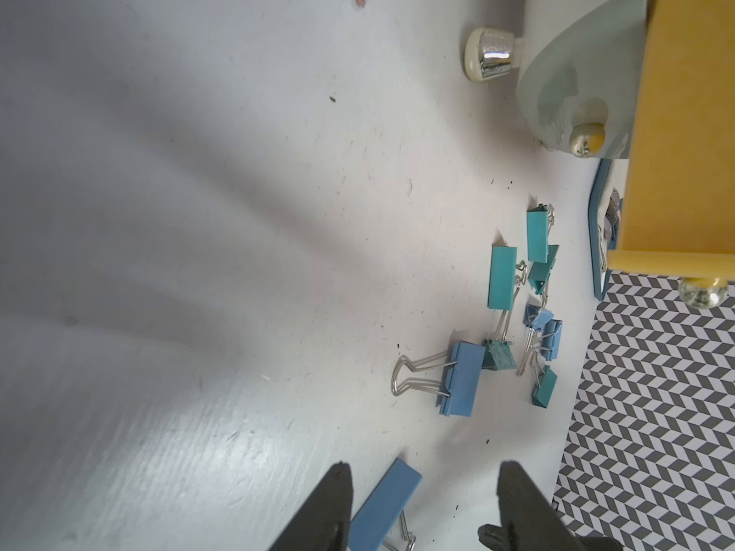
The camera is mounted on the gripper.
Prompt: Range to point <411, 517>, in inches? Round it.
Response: 8 in.

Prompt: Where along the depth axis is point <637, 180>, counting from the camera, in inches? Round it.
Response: 4 in.

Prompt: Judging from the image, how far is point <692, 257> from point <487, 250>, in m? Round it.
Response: 0.15 m.

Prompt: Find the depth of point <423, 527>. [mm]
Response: 229 mm.

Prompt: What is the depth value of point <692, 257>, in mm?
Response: 98 mm.

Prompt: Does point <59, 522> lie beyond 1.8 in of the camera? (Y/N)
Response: Y.

